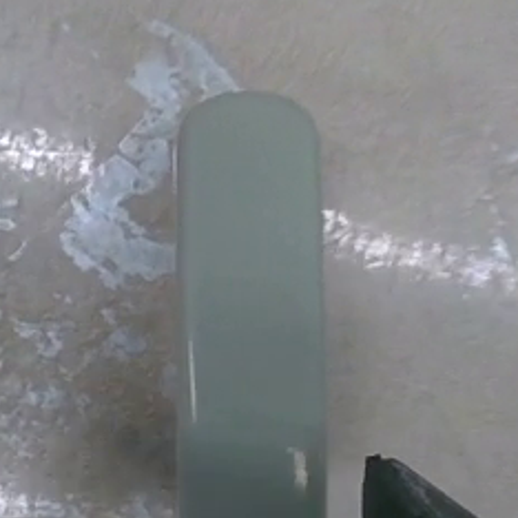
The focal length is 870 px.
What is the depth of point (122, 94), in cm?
19.6
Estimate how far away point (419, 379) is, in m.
0.202
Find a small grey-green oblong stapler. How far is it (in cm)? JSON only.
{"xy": [249, 147], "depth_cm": 15.9}
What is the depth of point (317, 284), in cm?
15.9
